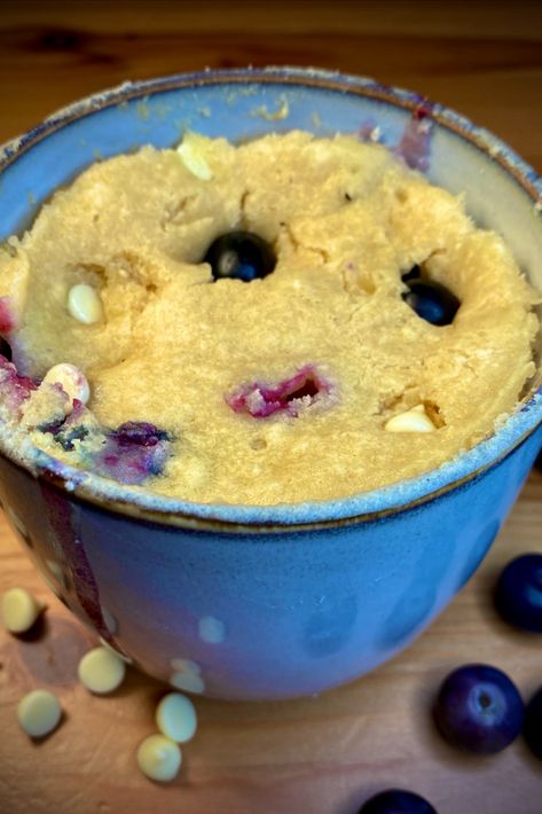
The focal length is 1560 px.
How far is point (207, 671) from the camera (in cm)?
26.4
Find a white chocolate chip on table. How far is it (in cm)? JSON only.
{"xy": [39, 713], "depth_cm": 28.1}
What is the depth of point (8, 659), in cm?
29.3
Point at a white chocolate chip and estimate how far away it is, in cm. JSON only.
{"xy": [101, 671], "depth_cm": 28.8}
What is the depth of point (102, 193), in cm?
29.8
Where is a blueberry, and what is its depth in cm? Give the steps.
Position in the image: (479, 709)
Endpoints: (448, 675), (509, 743)
Size in pixels = √((509 − 448)² + (743 − 675)²) = 91 px
Real size ≈ 1.6 cm
Depth = focal length × real size ÷ size in pixels = 1560 × 1.6 ÷ 91 = 27.4 cm
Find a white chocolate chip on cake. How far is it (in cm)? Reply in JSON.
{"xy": [410, 421], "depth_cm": 26.2}
